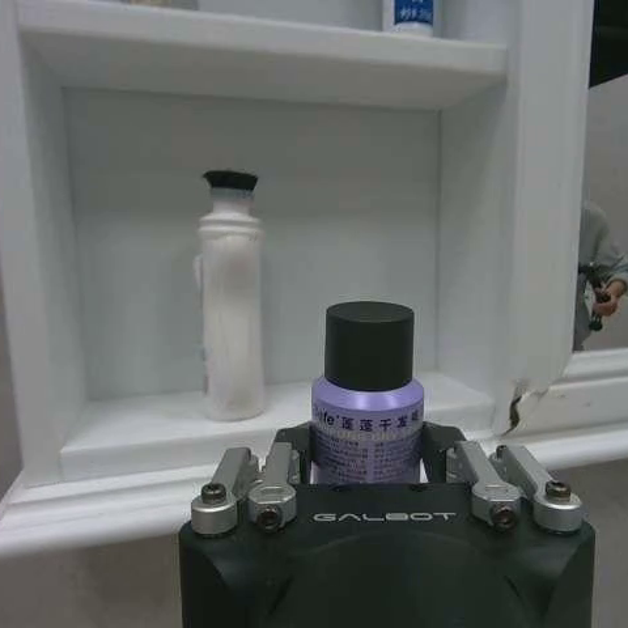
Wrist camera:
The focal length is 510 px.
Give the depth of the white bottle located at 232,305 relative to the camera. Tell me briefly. 295 mm or so.
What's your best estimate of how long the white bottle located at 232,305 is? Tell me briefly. I'd say 145 mm.
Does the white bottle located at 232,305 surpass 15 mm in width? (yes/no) yes
